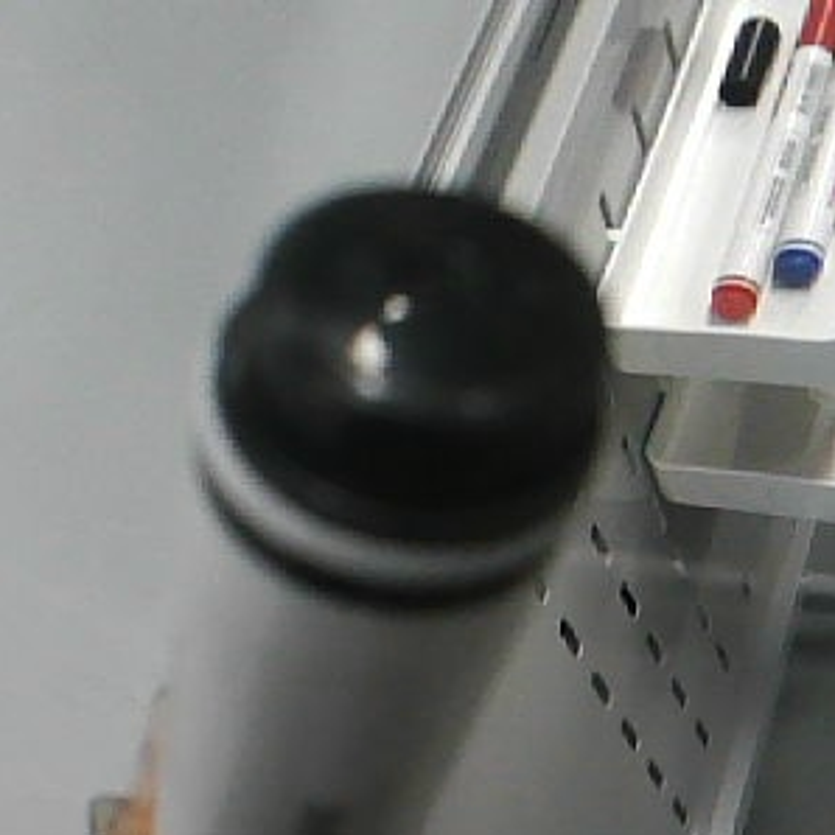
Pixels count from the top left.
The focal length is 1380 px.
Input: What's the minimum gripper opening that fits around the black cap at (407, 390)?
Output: 1.4 centimeters
